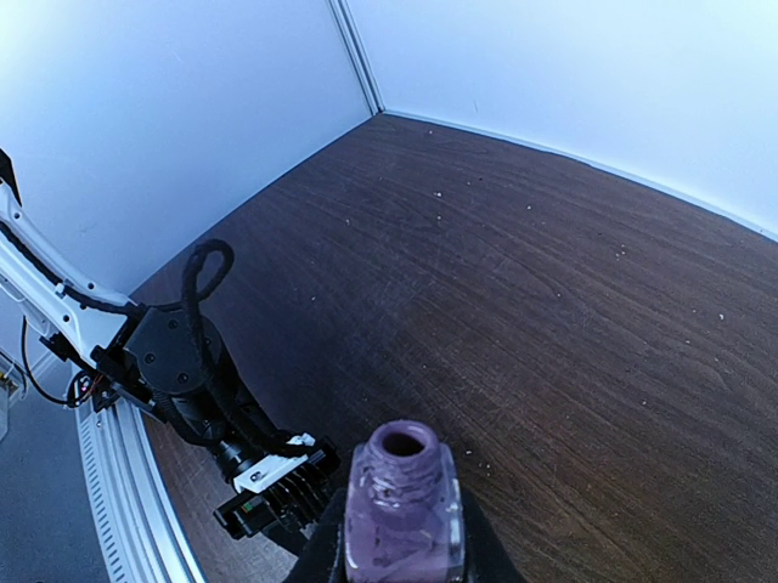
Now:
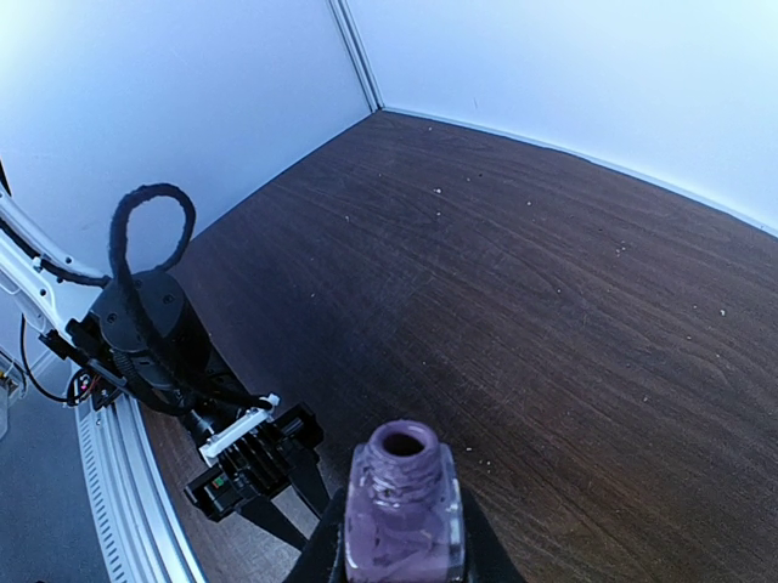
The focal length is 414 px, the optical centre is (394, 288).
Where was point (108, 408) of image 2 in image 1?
[109, 410]
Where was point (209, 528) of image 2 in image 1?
[210, 530]
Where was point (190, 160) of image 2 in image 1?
[191, 163]
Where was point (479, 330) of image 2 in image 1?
[479, 334]
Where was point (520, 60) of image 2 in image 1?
[521, 64]
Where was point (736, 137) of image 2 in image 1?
[735, 142]
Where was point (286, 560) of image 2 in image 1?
[287, 562]
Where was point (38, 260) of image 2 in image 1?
moved
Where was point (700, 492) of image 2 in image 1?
[698, 495]
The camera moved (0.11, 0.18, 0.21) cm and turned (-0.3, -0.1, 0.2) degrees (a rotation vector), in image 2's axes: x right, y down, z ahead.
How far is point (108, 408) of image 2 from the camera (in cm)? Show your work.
Match in image 1: (109, 410)
Lens distortion: too large to triangulate
Depth: about 48.8 cm
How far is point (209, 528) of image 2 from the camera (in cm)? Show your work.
Match in image 1: (210, 530)
Lens distortion: too large to triangulate
Depth: about 33.6 cm
